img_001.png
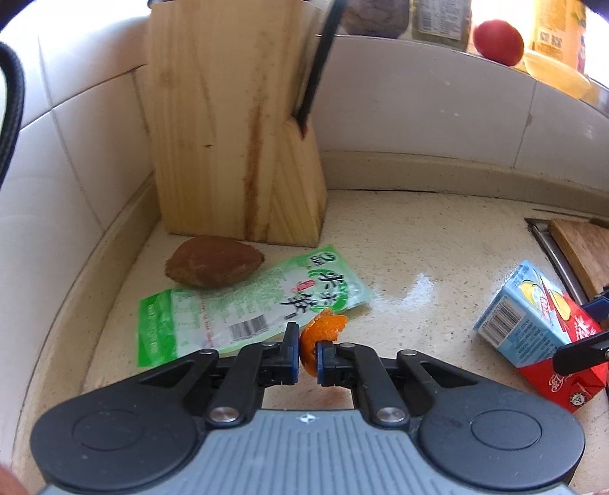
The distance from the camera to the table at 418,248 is 24.2 cm.
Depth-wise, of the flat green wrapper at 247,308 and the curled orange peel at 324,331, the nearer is the curled orange peel.
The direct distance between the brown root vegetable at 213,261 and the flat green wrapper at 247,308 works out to 4.2 cm.
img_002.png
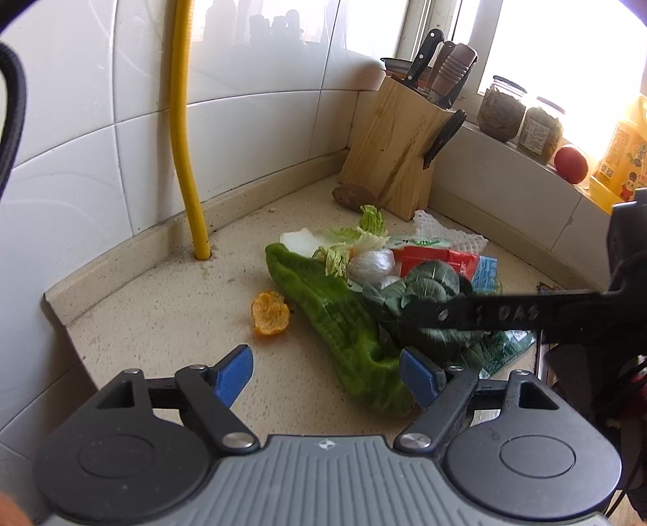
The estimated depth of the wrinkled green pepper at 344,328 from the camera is 25.6 cm.
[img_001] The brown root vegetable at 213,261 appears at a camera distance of 19.9 cm.
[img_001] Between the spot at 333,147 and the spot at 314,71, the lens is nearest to the spot at 314,71.
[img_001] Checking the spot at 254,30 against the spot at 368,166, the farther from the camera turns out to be the spot at 368,166.
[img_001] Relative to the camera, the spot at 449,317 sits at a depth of 19.1 cm.
